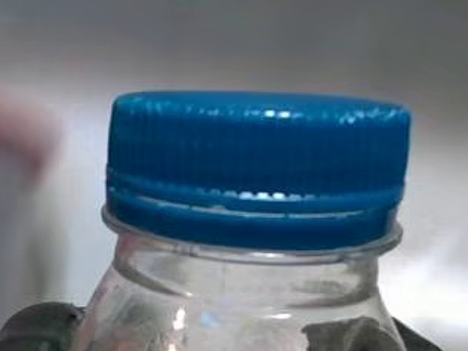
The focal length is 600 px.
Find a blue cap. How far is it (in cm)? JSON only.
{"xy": [221, 169], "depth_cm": 6.0}
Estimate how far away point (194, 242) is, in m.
0.065
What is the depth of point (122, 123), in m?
0.066
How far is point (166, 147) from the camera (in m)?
0.062
